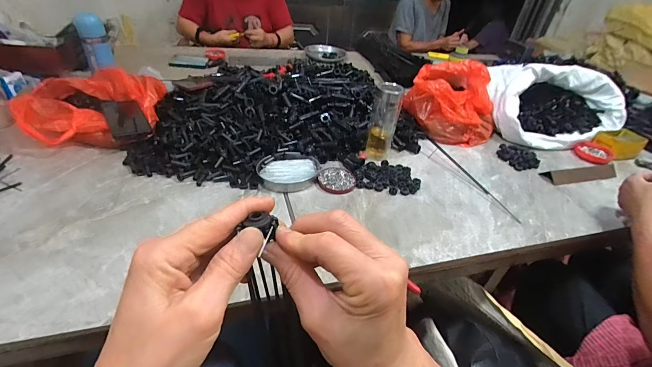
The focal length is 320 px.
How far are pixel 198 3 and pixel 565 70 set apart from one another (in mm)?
1423

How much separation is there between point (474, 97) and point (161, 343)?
96.8 cm

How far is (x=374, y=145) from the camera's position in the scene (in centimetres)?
79.8

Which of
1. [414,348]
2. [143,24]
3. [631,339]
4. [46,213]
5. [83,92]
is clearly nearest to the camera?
[414,348]

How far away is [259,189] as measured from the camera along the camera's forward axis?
657mm

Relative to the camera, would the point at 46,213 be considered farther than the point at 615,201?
No

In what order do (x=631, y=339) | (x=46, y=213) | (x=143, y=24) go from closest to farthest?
(x=46, y=213) → (x=631, y=339) → (x=143, y=24)

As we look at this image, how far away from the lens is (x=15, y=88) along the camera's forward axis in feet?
2.503

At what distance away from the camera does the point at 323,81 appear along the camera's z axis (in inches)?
40.86

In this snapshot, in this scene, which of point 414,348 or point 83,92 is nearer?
point 414,348

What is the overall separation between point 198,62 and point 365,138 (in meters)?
0.719

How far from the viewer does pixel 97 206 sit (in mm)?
568

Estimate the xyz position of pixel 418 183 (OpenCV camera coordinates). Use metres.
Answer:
(0.204, 0.000, 0.715)

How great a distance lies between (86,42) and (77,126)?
1.114 ft

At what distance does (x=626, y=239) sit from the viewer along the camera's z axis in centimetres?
62.4

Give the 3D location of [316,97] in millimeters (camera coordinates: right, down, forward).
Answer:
(-28, -244, 913)

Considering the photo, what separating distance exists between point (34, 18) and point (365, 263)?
137.3 cm

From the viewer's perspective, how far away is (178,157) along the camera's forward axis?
2.167ft

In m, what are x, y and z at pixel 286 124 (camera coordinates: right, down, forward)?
(-0.093, -0.140, 0.769)

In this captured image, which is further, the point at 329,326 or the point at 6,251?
the point at 6,251

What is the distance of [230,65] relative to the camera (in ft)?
3.805

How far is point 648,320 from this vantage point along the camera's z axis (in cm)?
48.6

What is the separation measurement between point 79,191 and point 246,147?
31.3 centimetres
